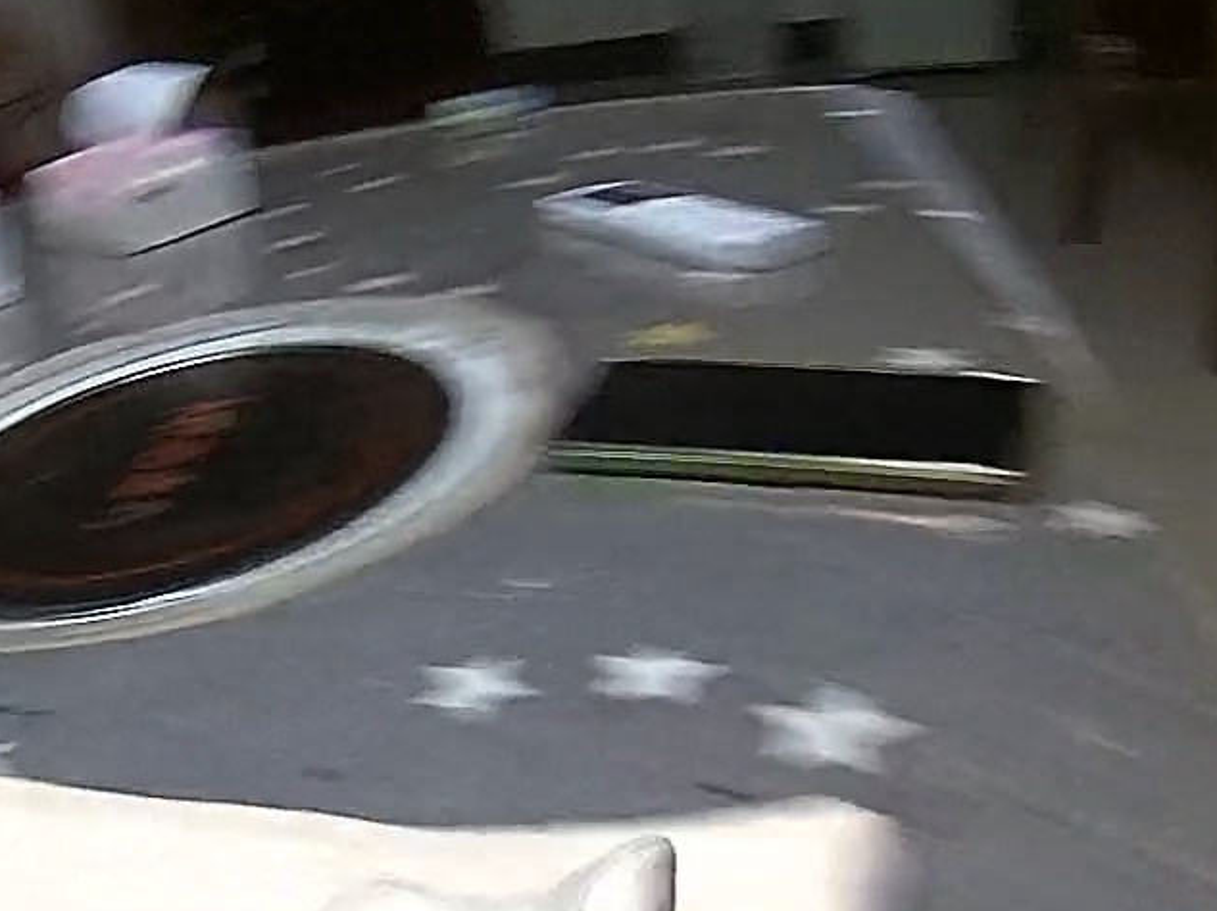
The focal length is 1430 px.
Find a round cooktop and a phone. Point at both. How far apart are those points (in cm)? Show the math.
Round cooktop: at (170, 494), depth ≈ 51.8 cm
Phone: at (804, 427), depth ≈ 46.0 cm
Difference in the image plane ≈ 22.9 cm
Depth difference = 51.8 - 46.0 = 5.8 cm
Distance = √(difference in the image plane² + depth difference²) = √(22.9² + 5.8²) = 23.6 cm
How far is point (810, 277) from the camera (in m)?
0.62
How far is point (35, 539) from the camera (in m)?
0.50
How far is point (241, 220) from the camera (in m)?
0.86
